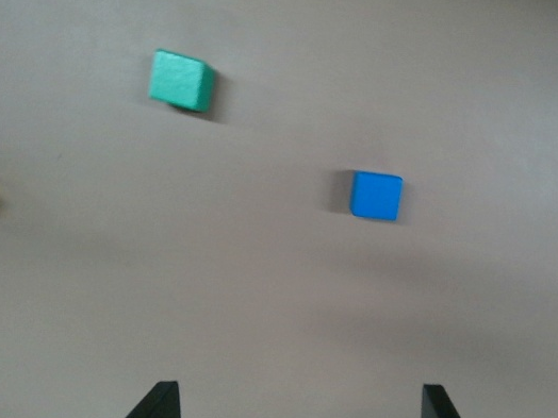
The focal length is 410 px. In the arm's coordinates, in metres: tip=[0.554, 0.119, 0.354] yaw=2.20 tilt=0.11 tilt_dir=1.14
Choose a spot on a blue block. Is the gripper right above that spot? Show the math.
Blue block: pixel (376, 191)
Spot straight below the gripper: (306, 232)
Error right in the picture ~ 0.079 m
Error up in the picture ~ 0.053 m
Picture right, in the arm's axes = (cos(yaw), sin(yaw)) = (cos(2.20), sin(2.20)) = (-0.589, 0.808)
Picture up, in the arm's axes = (-sin(yaw), cos(yaw)) = (-0.808, -0.589)
Move = error right * picture right + error up * picture up = 0.079 * (-0.589, 0.808) + 0.053 * (-0.808, -0.589) = (-0.089, 0.033) m
New position = tip + move = (0.554, 0.119) + (-0.089, 0.033) = (0.465, 0.152) m
Length of the move = sqrt((-0.089)**2 + 0.033**2) = 0.095 m
Lined up (within 0.02 m)? 0.095 >= 0.02, so no
